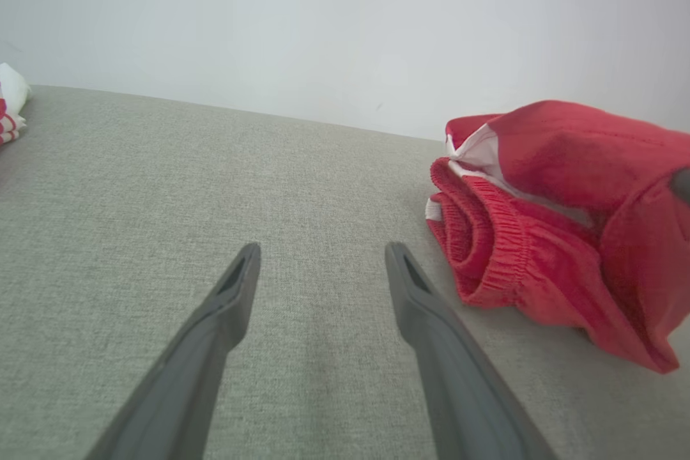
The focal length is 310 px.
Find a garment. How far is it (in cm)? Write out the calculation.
Pixel: (556, 216)
Opposite edges: (551, 324), (608, 113)
Span in pixels = sqrt((608 - 551)**2 + (324 - 113)**2) = 219 px
Physical span ~ 11.7 cm
Depth = focal length * physical span / span in pixels = 310 * 11.7 / 219 = 16.6 cm
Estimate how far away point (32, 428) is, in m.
0.12
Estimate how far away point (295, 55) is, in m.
0.51
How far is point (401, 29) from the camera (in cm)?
50.3
